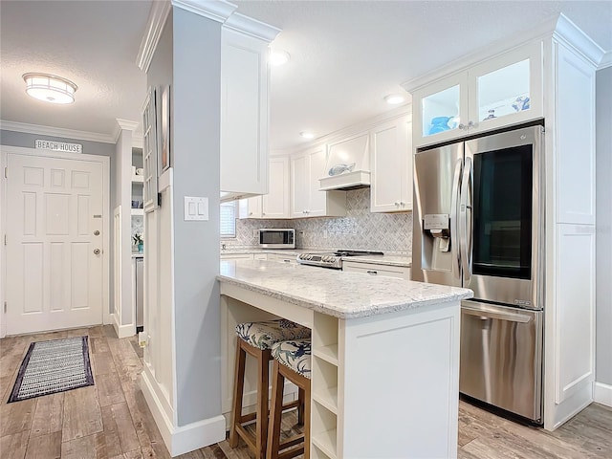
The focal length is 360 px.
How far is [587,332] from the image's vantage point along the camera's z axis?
7.75 feet

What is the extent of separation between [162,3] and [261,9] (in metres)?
0.50

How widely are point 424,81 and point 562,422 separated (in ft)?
7.90

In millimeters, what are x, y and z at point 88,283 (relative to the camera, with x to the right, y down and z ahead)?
(-2585, 642, 4328)

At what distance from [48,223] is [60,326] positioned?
1184 mm

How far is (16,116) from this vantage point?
3656mm

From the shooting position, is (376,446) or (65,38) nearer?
(376,446)

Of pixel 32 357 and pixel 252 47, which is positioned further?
pixel 32 357

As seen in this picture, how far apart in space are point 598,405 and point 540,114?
193 centimetres

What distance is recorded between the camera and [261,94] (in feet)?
7.11

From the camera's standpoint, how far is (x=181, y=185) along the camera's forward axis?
184 centimetres

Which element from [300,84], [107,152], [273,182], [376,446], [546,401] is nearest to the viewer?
[376,446]

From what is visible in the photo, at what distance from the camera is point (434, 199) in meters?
2.58

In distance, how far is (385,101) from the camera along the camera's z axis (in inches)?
130

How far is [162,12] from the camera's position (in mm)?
1890

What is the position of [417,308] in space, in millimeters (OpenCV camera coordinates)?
(399, 283, 1306)

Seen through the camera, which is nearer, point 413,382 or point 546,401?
point 413,382

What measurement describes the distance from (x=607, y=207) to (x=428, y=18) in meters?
1.69

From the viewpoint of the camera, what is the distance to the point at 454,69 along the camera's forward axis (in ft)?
8.22

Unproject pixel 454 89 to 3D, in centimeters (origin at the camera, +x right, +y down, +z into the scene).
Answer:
(105, -99, 256)

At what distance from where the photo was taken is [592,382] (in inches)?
95.7

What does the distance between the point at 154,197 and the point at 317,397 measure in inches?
59.4

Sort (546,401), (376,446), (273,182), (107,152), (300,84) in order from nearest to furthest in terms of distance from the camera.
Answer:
(376,446)
(546,401)
(300,84)
(107,152)
(273,182)
